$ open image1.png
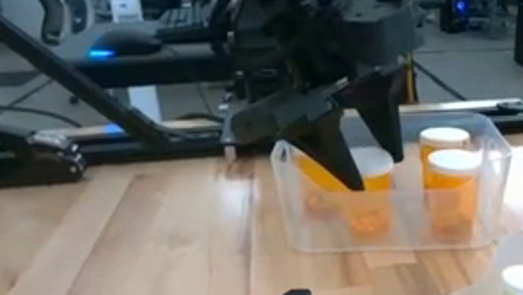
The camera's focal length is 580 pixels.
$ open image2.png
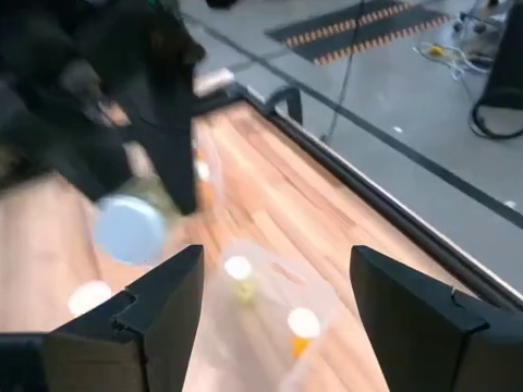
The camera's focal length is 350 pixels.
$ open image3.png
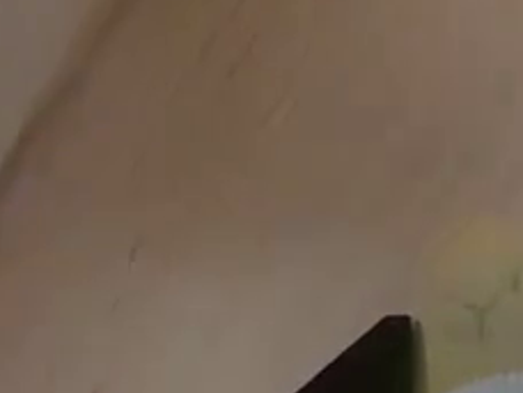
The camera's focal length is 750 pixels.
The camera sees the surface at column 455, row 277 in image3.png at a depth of 0.138 meters.
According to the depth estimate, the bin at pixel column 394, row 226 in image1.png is 0.474 meters from the camera.
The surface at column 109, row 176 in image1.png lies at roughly 0.719 meters from the camera.
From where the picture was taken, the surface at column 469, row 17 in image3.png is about 0.127 meters away.
